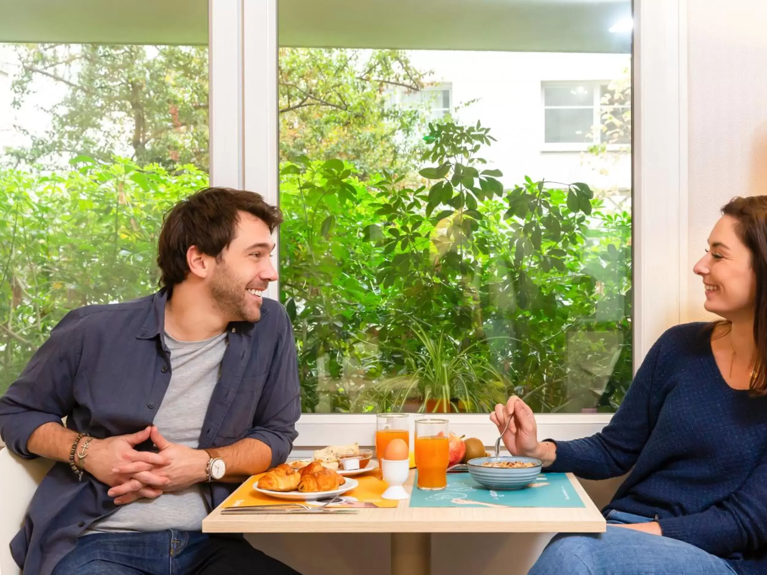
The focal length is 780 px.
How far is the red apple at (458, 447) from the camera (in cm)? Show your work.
Edge pixels: (453, 432), (453, 466)
Actual size ≈ 7.8 cm
Size in pixels = 466 − 432 = 34 px
Distance from the camera = focal length × actual size ÷ size in pixels = 780 × 7.8 ÷ 34 = 178.9 cm
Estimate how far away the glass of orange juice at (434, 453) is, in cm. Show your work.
Edge pixels: (431, 418), (431, 489)
Actual size ≈ 14.1 cm
Size in pixels = 489 − 418 = 71 px
Distance from the camera = focal length × actual size ÷ size in pixels = 780 × 14.1 ÷ 71 = 154.9 cm
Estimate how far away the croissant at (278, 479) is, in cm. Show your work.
Edge pixels: (258, 479), (300, 479)
Actual size ≈ 7.9 cm
Size in pixels = 300 − 258 = 42 px
Distance from the camera = focal length × actual size ÷ size in pixels = 780 × 7.9 ÷ 42 = 146.7 cm
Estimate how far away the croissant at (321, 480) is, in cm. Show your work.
Edge pixels: (297, 486), (345, 480)
Actual size ≈ 9.1 cm
Size in pixels = √((345 − 297)² + (486 − 480)²) = 48 px
Distance from the camera = focal length × actual size ÷ size in pixels = 780 × 9.1 ÷ 48 = 147.9 cm
